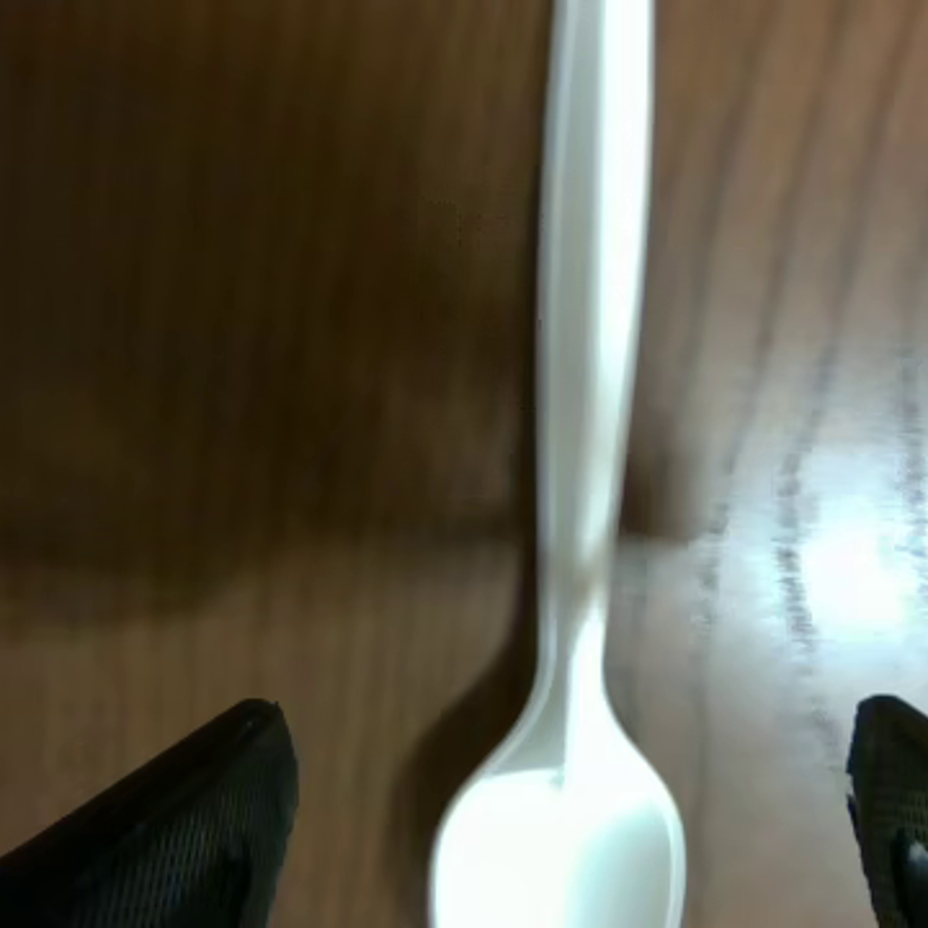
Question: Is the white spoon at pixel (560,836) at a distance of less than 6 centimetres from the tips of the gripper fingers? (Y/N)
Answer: Y

